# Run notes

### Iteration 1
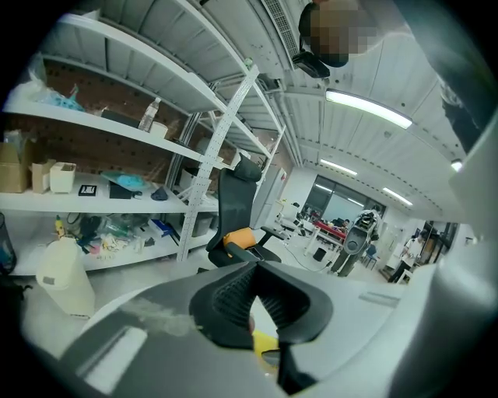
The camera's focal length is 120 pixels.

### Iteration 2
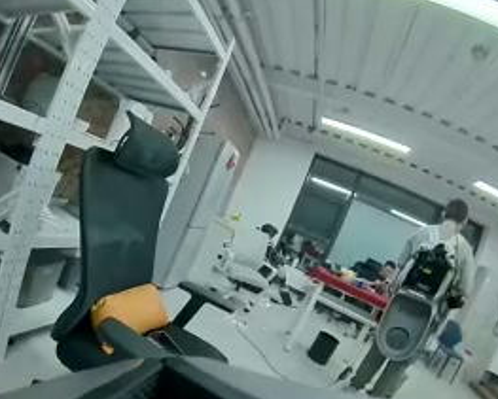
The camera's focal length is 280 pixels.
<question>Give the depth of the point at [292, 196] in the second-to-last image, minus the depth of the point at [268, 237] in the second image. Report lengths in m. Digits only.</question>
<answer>1.39</answer>
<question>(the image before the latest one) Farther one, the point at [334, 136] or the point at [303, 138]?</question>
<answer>point at [303, 138]</answer>
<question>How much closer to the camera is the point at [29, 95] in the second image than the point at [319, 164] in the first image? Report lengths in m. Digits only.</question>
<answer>3.00</answer>
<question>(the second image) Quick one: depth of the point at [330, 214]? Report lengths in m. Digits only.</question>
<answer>4.88</answer>
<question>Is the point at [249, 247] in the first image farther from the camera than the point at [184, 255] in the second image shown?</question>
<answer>No</answer>
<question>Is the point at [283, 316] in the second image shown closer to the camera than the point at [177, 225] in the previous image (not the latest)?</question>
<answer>No</answer>
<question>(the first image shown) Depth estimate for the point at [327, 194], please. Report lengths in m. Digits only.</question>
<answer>4.11</answer>
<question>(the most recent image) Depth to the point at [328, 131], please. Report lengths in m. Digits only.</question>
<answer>4.71</answer>
